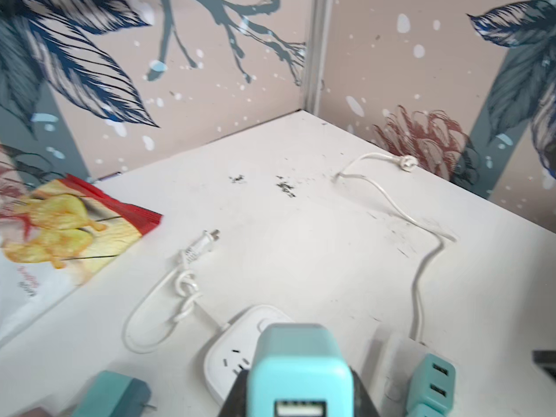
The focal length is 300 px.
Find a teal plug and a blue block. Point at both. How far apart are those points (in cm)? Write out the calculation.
Teal plug: pixel (300, 394), depth ≈ 6.8 cm
Blue block: pixel (435, 376), depth ≈ 24.6 cm
Difference across the image ≈ 14.3 cm
Depth difference = 24.6 − 6.8 = 17.8 cm
Total distance = √(difference across the image² + depth difference²) = √(14.3² + 17.8²) = 22.8 cm
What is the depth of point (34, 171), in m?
0.47
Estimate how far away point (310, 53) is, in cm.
77.8
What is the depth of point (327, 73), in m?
0.79
